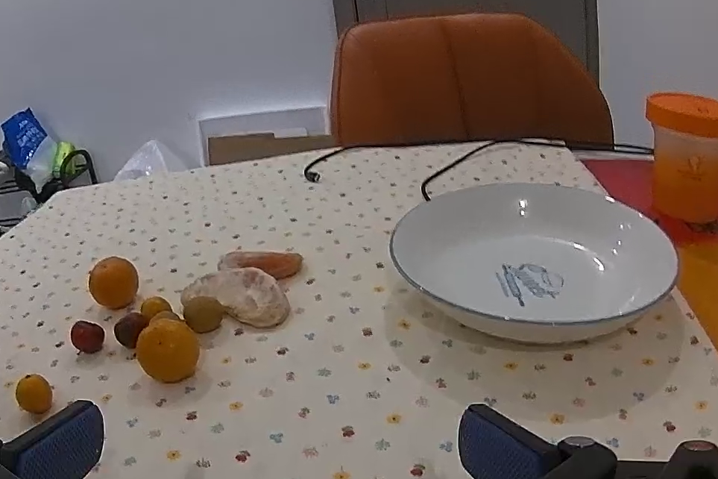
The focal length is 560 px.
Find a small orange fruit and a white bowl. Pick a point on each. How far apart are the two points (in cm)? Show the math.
Small orange fruit: at (115, 277), depth ≈ 42.5 cm
White bowl: at (529, 263), depth ≈ 39.1 cm
Difference across the image ≈ 31.7 cm
Depth difference = 42.5 - 39.1 = 3.4 cm
Total distance = √(difference across the image² + depth difference²) = √(31.7² + 3.4²) = 31.9 cm
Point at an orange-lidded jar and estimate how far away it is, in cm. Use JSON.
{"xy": [695, 129], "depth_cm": 37.5}
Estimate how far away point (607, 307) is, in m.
0.326
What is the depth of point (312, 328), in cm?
37.2
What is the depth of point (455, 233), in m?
0.424
